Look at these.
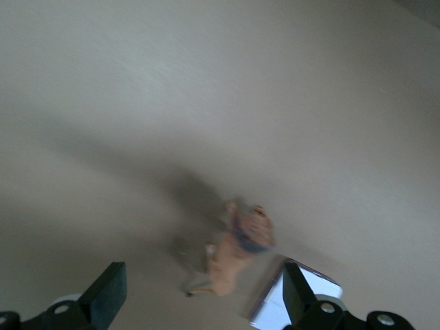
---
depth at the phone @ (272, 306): 30.5 cm
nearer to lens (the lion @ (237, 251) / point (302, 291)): point (302, 291)
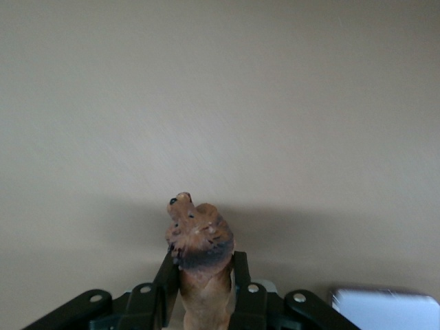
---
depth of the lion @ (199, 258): 12.9 cm
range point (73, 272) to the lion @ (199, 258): 12.4 cm
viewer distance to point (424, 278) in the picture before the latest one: 34.3 cm
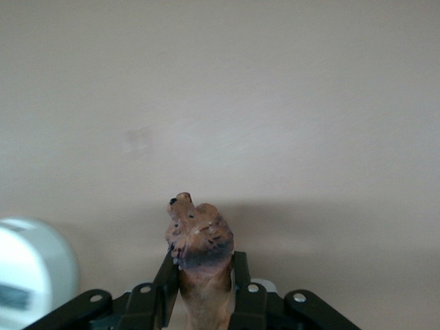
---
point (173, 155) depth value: 24.4 cm
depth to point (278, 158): 23.9 cm
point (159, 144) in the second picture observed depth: 20.3 cm
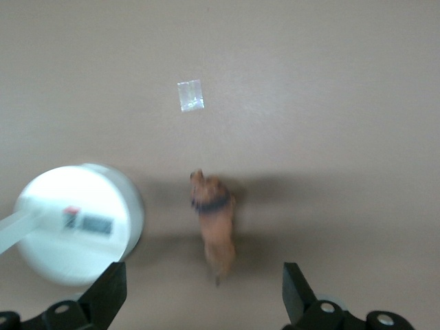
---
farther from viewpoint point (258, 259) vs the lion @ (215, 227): point (258, 259)
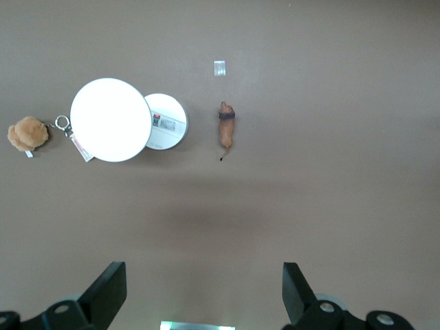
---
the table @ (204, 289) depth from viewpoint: 67.7 cm
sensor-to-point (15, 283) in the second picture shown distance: 19.4 cm
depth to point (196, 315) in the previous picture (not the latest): 29.8 cm
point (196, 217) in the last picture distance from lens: 64.0 cm
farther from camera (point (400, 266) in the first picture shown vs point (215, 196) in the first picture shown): point (400, 266) in the first picture shown
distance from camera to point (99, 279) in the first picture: 12.8 cm
